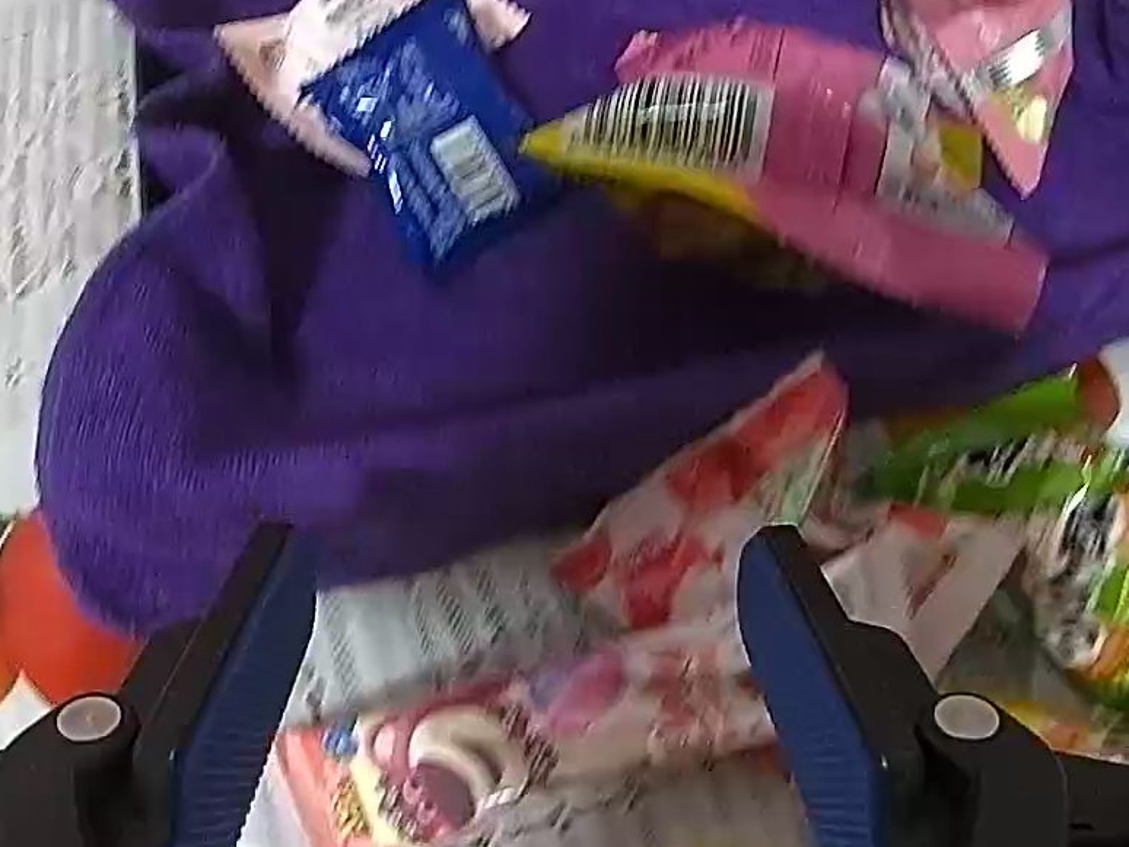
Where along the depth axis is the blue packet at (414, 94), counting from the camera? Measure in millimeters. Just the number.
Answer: 202
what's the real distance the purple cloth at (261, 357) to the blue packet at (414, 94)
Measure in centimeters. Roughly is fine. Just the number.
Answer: 7
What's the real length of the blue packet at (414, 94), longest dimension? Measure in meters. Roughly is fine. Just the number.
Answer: 0.06
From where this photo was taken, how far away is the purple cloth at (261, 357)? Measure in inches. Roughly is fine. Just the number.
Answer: 7
